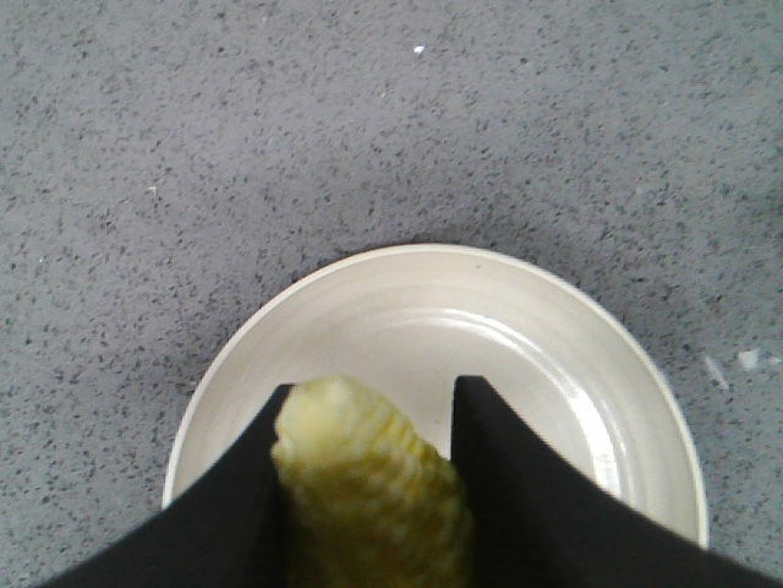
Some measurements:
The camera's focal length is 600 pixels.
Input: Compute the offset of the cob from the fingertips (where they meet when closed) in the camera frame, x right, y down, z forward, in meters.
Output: (-0.002, 0.001, -0.032)
